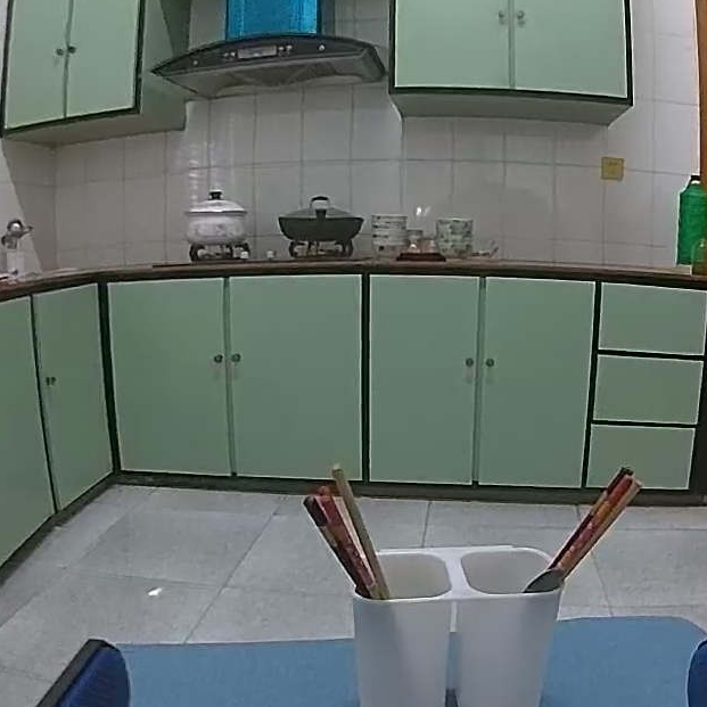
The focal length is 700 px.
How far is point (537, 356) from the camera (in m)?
2.194
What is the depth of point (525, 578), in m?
0.525
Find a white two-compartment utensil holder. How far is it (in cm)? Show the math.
Pixel: (449, 589)
Opposite edges: (354, 641), (552, 631)
Apparent span = sqrt((552 - 354)^2 + (641 - 631)^2) = 198 px
True span: about 14.2 cm
Distance from the camera = focal length * true span / apparent span = 700 * 14.2 / 198 = 50.2 cm
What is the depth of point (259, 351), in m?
2.274
